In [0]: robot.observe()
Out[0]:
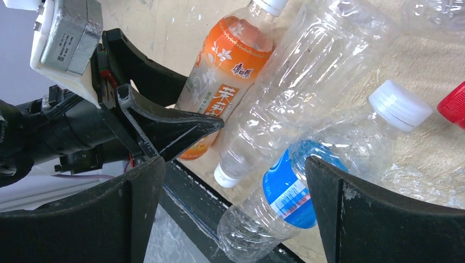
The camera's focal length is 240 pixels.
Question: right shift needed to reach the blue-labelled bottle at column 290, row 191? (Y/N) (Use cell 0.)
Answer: Y

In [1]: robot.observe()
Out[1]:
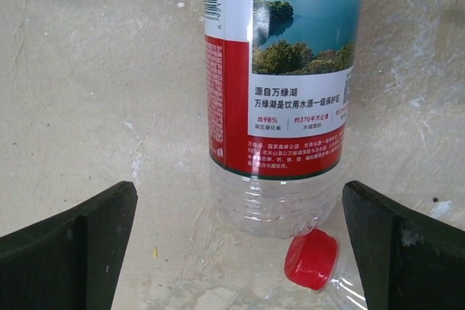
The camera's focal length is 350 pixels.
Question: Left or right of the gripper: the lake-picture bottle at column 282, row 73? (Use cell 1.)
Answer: Right

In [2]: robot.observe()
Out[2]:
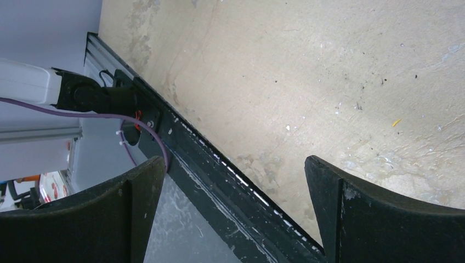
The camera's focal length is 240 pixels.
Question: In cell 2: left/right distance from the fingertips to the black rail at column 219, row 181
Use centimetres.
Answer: Left 2.5 centimetres

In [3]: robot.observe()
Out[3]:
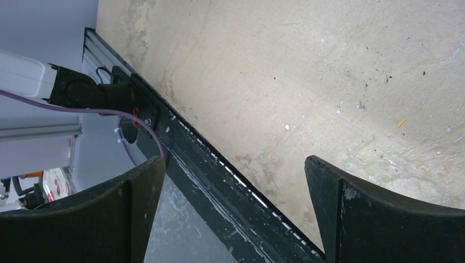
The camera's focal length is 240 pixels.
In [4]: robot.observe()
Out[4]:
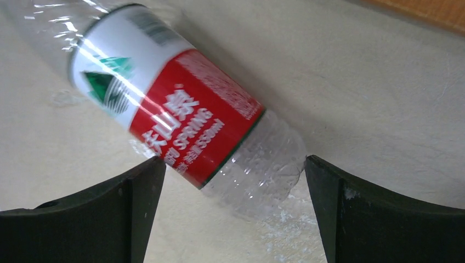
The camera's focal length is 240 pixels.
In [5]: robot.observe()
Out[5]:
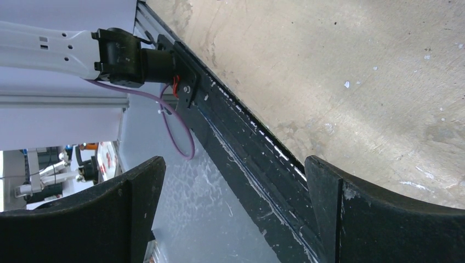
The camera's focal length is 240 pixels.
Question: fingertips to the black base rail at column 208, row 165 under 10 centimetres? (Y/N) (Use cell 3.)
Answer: N

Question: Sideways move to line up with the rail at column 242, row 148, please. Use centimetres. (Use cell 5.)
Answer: Right 0.9 centimetres

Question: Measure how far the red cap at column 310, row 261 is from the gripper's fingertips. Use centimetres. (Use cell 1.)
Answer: 6.4 centimetres

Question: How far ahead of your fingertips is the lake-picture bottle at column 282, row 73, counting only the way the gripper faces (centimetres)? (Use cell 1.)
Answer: 1.9 centimetres

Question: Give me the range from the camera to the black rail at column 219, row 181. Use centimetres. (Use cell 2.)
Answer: 37.4 centimetres

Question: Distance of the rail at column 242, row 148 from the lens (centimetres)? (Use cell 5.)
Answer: 34.0 centimetres

